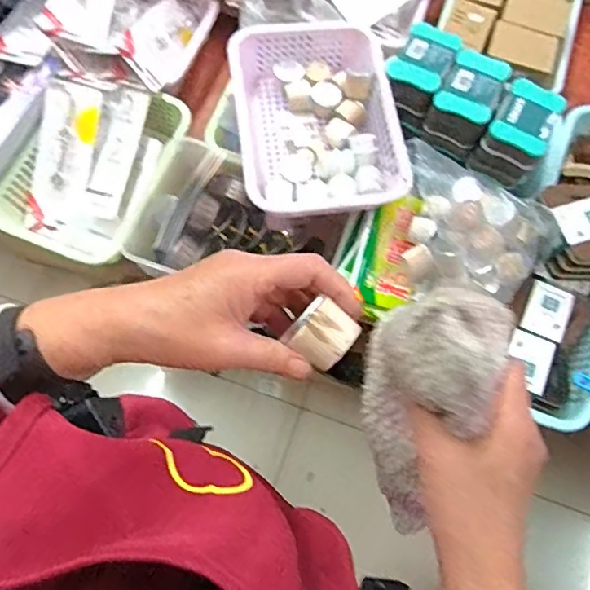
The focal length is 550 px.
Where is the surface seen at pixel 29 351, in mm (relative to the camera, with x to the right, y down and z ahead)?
(-145, 31, 302)

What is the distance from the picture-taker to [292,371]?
1.089 feet

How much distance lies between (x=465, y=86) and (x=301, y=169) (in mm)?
268

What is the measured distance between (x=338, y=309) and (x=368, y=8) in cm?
82.3

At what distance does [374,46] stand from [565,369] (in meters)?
0.557

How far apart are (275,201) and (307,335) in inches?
18.17

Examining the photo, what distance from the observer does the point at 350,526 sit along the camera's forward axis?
1.186 meters

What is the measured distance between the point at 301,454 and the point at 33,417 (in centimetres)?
112.4

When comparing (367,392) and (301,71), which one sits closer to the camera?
(367,392)

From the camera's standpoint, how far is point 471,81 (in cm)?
80.4

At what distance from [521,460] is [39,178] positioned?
0.829m

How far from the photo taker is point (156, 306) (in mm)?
309

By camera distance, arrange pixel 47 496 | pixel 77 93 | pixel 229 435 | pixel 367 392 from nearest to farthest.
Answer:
pixel 47 496 → pixel 367 392 → pixel 77 93 → pixel 229 435

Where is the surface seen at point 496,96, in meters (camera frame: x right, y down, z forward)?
(0.292, -0.287, 0.797)

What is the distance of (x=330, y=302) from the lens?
327 mm

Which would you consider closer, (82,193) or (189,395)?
(82,193)

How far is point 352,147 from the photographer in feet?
2.643

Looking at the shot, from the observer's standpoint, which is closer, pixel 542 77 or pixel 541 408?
pixel 541 408

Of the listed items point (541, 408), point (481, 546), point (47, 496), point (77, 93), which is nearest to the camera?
point (47, 496)

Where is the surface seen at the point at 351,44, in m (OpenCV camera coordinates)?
(0.087, -0.384, 0.845)

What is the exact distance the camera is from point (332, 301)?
0.328 m

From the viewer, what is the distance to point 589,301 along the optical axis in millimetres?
824

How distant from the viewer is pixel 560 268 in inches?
31.48
